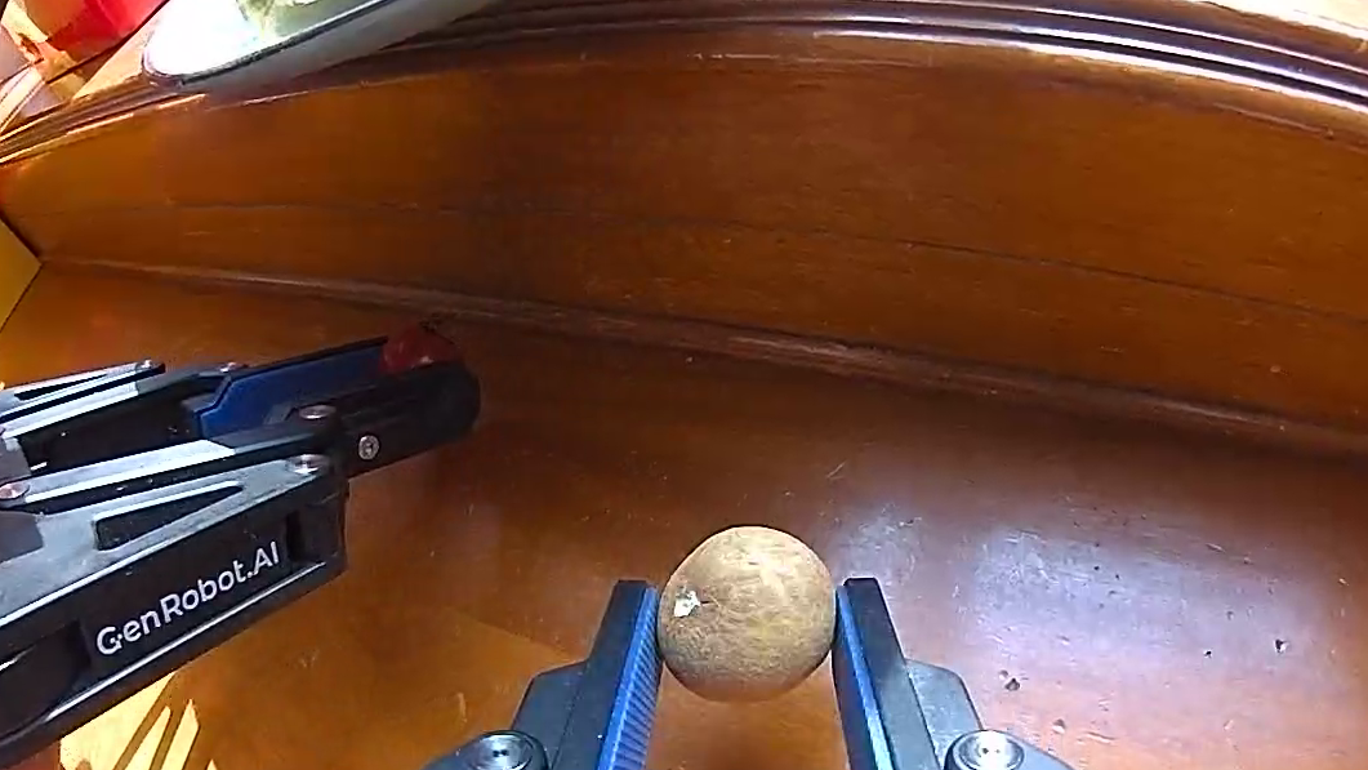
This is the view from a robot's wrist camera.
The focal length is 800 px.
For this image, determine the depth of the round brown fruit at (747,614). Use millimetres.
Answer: 107 millimetres
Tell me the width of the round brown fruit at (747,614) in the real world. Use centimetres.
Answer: 2.6 centimetres
